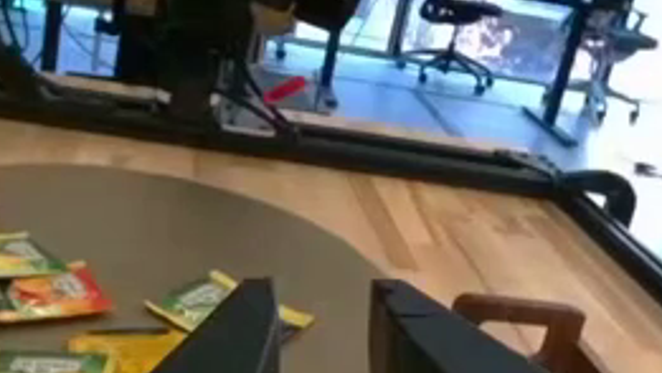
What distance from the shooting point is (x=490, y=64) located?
187.52 inches

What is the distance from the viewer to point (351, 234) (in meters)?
0.63

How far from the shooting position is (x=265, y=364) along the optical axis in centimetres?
8.0

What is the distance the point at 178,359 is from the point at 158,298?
0.41 m

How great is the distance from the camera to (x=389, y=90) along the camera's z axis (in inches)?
178.73

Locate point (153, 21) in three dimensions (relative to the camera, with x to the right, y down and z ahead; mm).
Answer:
(-156, -144, 714)

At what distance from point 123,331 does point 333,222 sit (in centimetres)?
25.3

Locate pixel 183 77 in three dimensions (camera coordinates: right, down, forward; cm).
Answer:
(-13.3, -9.8, 73.5)

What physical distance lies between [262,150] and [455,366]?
0.69 m

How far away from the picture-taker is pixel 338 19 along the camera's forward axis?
0.60 m

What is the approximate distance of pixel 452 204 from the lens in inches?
29.68

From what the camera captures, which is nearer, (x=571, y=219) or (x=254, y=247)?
(x=254, y=247)

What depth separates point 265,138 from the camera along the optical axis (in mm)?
764

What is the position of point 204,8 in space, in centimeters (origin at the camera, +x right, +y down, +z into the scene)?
(-10.9, -15.1, 69.9)

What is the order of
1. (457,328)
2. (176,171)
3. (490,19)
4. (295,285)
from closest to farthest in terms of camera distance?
(457,328) < (295,285) < (176,171) < (490,19)

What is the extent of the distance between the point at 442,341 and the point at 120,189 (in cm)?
55.8

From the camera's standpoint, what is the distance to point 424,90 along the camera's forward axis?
4691 millimetres

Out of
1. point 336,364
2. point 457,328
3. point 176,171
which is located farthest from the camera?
point 176,171

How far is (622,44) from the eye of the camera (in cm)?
470.7

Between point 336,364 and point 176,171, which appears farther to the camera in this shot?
point 176,171

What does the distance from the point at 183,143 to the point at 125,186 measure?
0.431 ft

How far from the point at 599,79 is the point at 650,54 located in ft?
1.09

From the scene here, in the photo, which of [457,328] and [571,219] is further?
[571,219]
